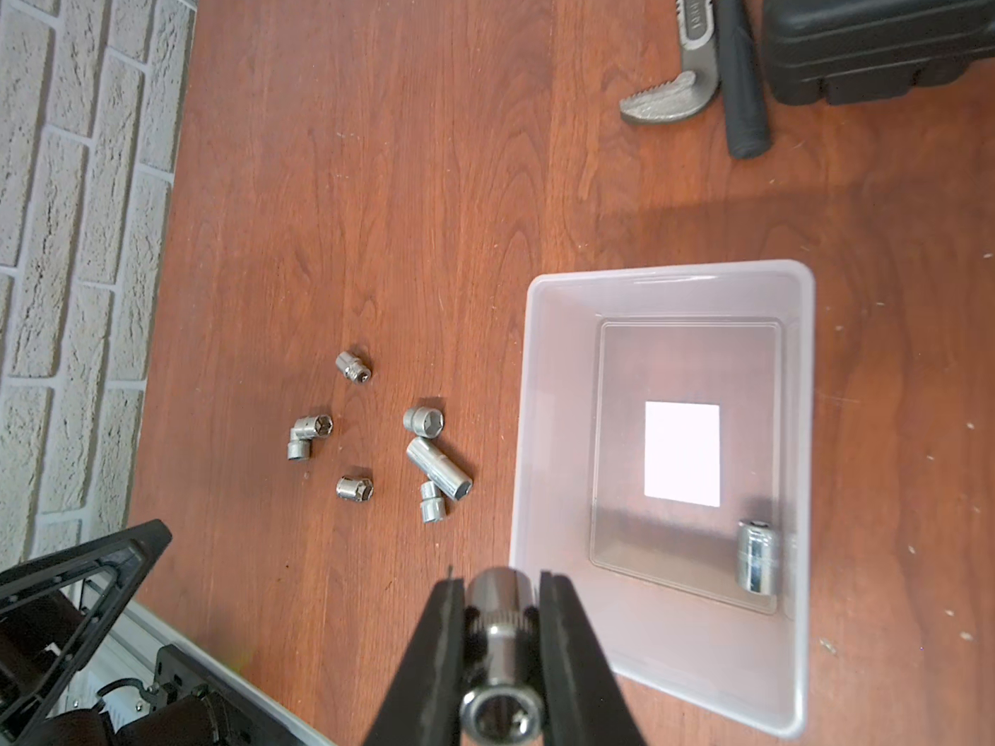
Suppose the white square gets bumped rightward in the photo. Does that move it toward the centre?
no

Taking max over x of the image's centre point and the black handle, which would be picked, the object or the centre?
the object

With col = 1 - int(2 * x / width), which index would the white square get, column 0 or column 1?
column 0

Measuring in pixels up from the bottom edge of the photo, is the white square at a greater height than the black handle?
no

